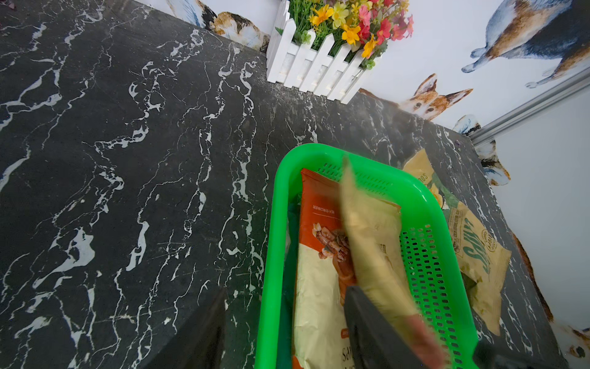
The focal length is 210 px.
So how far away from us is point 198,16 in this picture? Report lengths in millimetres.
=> Close to 427 mm.
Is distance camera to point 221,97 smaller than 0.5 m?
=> yep
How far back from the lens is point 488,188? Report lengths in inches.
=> Roughly 23.3 in from the viewpoint.
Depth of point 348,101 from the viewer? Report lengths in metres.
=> Close to 0.504 m.
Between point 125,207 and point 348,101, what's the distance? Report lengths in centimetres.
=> Somewhere around 47.7 cm.
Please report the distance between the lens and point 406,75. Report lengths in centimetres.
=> 52.5 cm, roughly.
